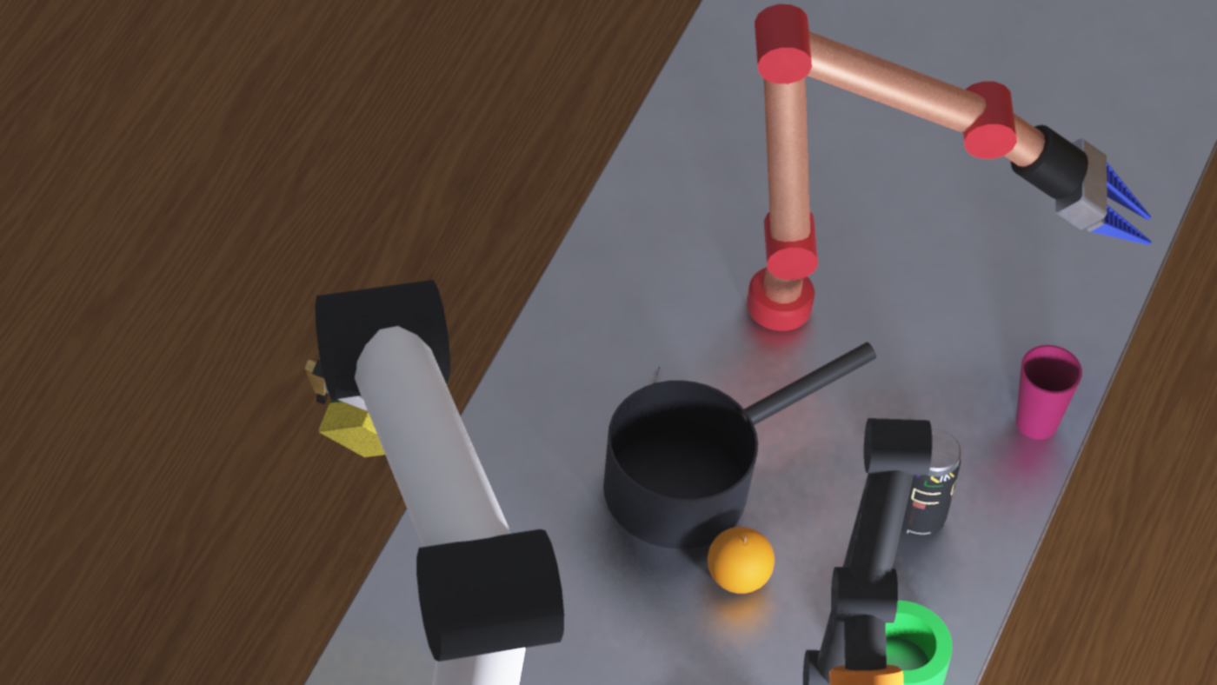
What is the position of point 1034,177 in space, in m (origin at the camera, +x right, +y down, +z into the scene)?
(0.483, -0.187, 4.366)

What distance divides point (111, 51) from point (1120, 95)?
69.67 inches

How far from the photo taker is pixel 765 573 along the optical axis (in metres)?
4.276

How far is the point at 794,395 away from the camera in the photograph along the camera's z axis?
436.2cm

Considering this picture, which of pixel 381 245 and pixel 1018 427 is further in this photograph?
pixel 381 245

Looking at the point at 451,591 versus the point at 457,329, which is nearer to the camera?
the point at 451,591

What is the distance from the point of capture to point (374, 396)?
12.031ft

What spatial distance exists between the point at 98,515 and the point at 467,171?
2.733 ft

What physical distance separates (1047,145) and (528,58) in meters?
1.738

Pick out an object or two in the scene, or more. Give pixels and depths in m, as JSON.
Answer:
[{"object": "pot", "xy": [694, 454], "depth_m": 4.422}]

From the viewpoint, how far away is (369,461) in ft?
17.904

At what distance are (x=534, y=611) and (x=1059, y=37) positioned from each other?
1702mm

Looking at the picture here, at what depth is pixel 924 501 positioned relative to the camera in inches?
170.12

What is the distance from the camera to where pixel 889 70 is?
4.251 m

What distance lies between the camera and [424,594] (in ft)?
11.416

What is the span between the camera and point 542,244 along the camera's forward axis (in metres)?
5.730

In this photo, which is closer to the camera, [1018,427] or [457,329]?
[1018,427]

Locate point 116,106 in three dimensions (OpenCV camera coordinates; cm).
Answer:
(-74.6, -35.8, 583.1)
